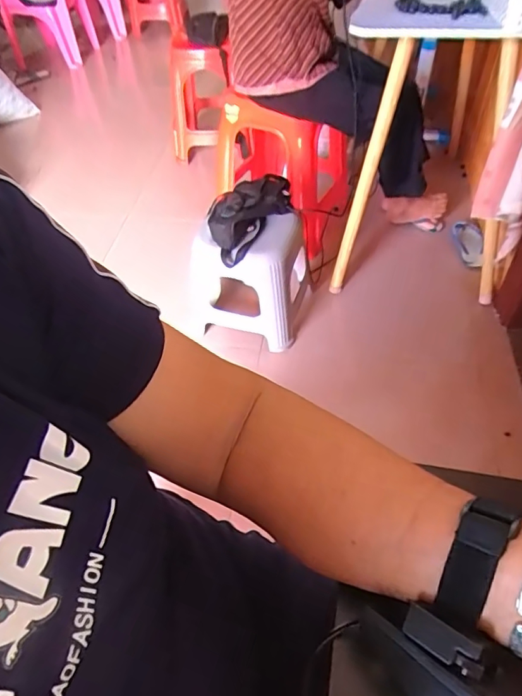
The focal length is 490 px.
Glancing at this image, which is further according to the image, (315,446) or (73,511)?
(315,446)

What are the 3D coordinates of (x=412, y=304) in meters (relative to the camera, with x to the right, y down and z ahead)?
(0.504, -0.144, 1.625)

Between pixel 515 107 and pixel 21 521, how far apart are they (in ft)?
4.300

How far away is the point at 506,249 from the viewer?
1.360 meters

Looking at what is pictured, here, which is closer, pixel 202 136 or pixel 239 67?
pixel 239 67

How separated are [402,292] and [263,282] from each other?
605 mm

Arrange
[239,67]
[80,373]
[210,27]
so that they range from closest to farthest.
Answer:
[80,373] → [239,67] → [210,27]

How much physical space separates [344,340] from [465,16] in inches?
36.49

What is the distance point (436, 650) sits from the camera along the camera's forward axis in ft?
0.721

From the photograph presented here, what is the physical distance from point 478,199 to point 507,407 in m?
0.607

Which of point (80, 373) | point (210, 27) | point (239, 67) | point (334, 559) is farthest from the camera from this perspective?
point (210, 27)

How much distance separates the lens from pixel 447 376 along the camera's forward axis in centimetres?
153.5

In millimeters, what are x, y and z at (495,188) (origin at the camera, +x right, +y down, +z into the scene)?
(614, -417, 1277)

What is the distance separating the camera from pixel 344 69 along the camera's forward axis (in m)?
1.313

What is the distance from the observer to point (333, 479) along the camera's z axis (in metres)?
0.277

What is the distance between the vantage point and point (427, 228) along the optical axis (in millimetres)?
1817

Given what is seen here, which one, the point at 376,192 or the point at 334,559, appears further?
the point at 376,192

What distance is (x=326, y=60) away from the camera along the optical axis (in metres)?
1.378

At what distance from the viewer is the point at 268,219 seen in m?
1.340

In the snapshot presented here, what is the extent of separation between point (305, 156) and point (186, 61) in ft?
2.925

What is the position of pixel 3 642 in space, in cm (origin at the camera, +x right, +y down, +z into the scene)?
(-10.0, 11.4, 18.9)

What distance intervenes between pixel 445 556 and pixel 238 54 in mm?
1424

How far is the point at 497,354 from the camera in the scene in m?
1.479
